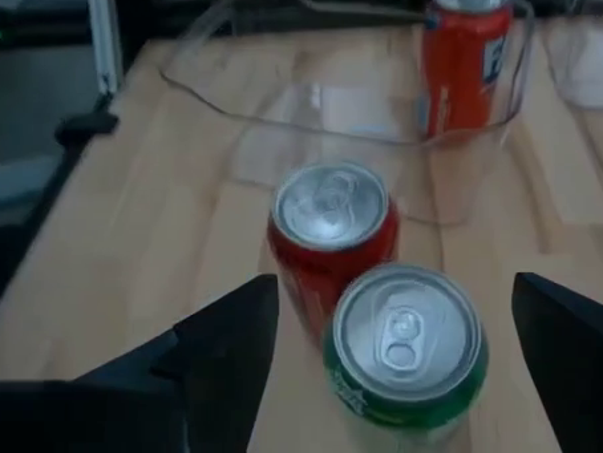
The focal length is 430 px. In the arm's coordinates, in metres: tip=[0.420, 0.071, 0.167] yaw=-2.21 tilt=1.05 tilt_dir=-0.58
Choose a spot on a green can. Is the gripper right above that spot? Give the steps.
Green can: pixel (405, 340)
Where the gripper would land: (391, 370)
Error right in the image ≈ 0.006 m
Error up in the image ≈ 0.011 m
Image right, in the arm's axes = (cos(yaw), sin(yaw)) = (cos(-2.21), sin(-2.21)) = (-0.597, -0.803)
Image up, in the arm's axes = (-sin(yaw), cos(yaw)) = (0.803, -0.597)
Move = error right * image right + error up * image up = 0.006 * (-0.597, -0.803) + 0.011 * (0.803, -0.597) = (0.005, -0.011) m
Target = tip + move = (0.420, 0.071) + (0.005, -0.011) = (0.425, 0.060) m
Length of the move = sqrt(0.005^2 + (-0.011)^2) = 0.012 m
Lined up (within 0.02 m)? 0.012 < 0.02, so yes
